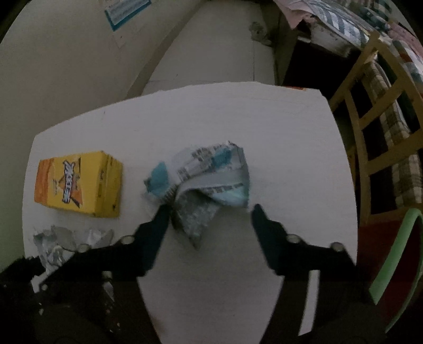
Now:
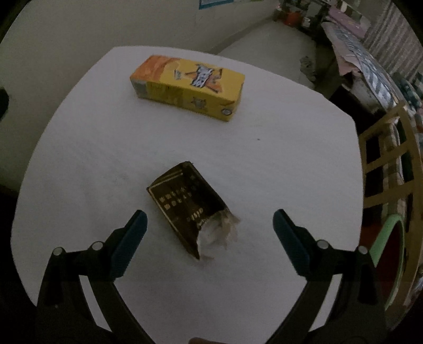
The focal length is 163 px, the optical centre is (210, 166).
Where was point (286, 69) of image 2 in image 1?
[237, 45]
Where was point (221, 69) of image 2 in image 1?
[79, 159]
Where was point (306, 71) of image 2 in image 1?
[258, 38]
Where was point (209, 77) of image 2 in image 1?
[72, 179]
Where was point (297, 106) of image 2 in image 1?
[211, 133]
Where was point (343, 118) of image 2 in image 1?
[305, 103]
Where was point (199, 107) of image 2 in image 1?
hidden
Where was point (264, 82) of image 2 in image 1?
[156, 118]
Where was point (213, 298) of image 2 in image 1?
out of view
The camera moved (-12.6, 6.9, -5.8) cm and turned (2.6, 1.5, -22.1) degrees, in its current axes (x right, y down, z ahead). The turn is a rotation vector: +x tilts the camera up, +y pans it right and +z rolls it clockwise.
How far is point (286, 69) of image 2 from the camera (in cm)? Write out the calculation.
Match in image 1: (237, 45)
Lens distortion: too large to triangulate
Depth by eye ≈ 95.9 cm
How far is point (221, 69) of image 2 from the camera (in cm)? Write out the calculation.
Match in image 1: (79, 159)
Lens distortion: too large to triangulate
Depth by eye ≈ 17.1 cm
